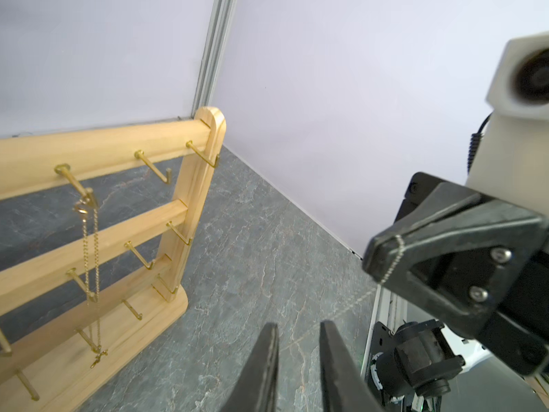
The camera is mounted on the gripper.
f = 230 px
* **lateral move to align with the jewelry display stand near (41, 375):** left: 25.9 cm
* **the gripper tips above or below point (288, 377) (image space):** above
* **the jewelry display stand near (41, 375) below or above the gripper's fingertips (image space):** below
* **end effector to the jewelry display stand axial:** 7.4 cm
